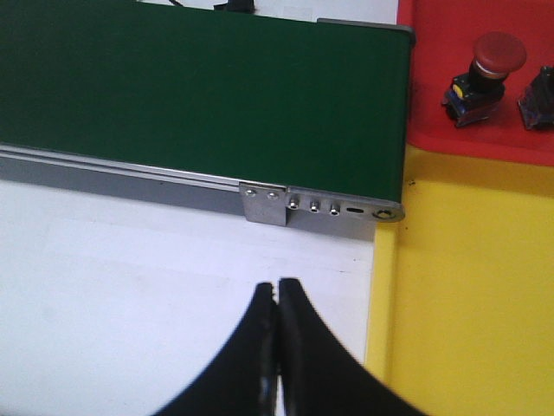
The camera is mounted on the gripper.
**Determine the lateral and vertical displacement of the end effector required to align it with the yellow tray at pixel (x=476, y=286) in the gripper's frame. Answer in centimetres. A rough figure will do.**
The sideways and vertical offset from the gripper's axis to the yellow tray at pixel (x=476, y=286) is 15 cm to the right and 10 cm down.

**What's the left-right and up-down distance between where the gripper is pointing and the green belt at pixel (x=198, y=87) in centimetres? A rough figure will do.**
Go 6 cm to the left and 4 cm up.

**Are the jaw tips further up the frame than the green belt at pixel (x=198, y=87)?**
No.

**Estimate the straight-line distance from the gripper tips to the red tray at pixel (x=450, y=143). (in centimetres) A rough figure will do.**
27 cm.

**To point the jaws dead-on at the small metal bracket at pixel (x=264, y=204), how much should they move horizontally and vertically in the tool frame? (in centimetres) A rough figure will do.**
Aligning the claw with the small metal bracket at pixel (x=264, y=204) in the gripper's frame takes 1 cm to the left and 4 cm down.

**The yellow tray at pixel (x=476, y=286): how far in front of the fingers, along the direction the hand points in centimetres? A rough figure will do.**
The yellow tray at pixel (x=476, y=286): 18 cm.

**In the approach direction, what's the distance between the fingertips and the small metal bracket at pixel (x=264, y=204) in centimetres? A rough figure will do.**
It's 19 cm.

